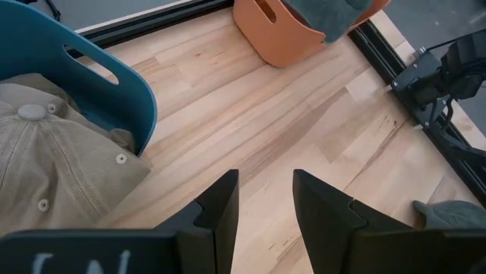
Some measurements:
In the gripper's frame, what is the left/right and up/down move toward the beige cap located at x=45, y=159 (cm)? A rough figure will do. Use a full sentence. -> The alignment correction needed for the beige cap located at x=45, y=159 in the tool frame is 16 cm left and 2 cm down.
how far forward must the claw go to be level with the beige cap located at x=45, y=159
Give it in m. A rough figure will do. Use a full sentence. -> The forward distance from the fingertips along the tool axis to the beige cap located at x=45, y=159 is 0.07 m.
